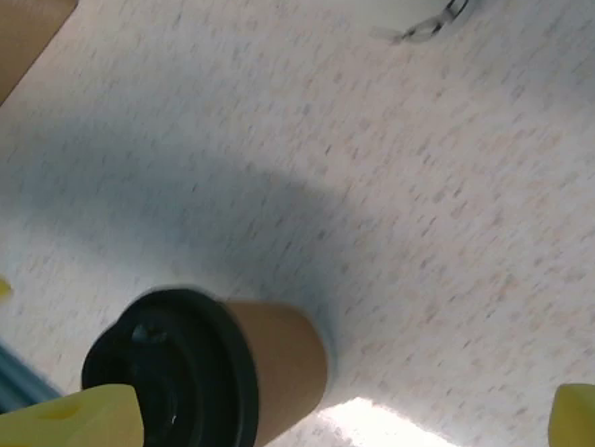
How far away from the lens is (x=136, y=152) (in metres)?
0.391

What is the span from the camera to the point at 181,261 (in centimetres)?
35.9

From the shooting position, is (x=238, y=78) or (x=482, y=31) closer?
(x=482, y=31)

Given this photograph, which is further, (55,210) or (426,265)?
(55,210)

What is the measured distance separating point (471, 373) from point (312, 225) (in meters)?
0.117

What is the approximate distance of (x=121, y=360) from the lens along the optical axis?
22.6 centimetres

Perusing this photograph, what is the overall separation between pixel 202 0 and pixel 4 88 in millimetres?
228

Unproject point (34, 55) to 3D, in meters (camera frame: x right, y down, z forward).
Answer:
(-0.226, -0.145, 0.465)

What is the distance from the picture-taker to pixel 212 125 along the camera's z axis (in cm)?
35.2

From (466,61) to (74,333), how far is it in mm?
343

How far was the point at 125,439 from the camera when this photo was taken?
0.091 meters

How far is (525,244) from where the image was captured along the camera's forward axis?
23.8 centimetres

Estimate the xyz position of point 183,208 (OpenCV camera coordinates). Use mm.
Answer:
(-76, -11, 361)

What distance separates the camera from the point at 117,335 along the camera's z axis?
22.9 cm

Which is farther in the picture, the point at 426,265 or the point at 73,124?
the point at 73,124

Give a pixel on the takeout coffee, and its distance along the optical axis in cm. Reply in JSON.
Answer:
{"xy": [193, 391], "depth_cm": 20.5}

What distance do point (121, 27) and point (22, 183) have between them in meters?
0.166

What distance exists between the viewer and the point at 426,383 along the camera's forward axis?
0.260 meters
